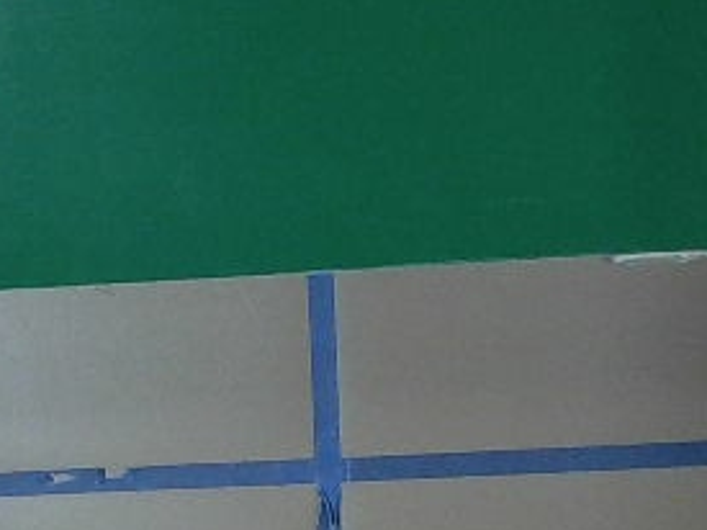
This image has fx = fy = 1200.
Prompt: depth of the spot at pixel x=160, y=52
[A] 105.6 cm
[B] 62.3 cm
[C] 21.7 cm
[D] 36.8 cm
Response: [D] 36.8 cm

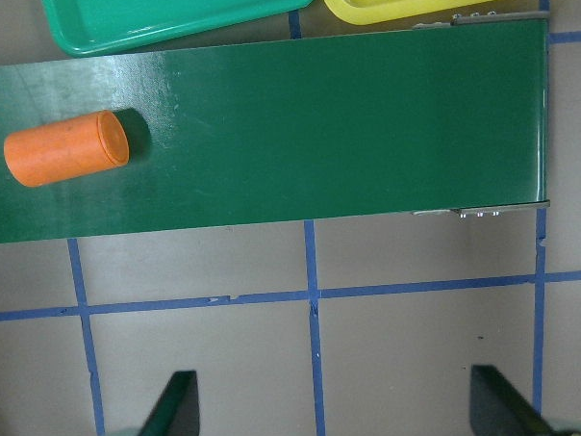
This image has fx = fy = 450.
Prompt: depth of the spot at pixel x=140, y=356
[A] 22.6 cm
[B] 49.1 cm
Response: [B] 49.1 cm

